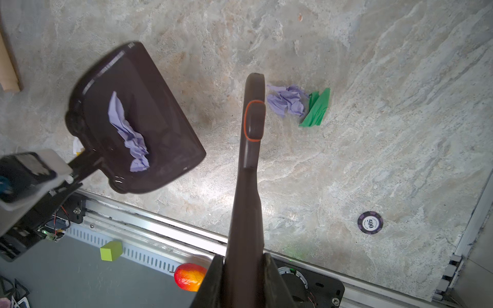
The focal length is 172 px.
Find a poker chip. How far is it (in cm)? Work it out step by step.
Pixel: (370, 223)
Endpoints: (362, 213), (378, 231)
Size in the image = √((378 - 362)² + (231 - 213)²) = 24 px
Real size ≈ 4.1 cm
Distance from the camera = focal length × real size / size in the image = 172 × 4.1 / 24 = 29.4 cm
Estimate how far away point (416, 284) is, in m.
0.31
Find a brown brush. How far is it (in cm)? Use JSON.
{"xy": [252, 120], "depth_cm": 12.3}
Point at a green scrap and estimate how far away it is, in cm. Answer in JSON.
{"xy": [317, 108], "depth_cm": 28.2}
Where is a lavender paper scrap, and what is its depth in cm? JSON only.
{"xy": [127, 133], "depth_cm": 23.3}
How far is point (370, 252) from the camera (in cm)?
31.9
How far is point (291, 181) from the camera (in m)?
0.33
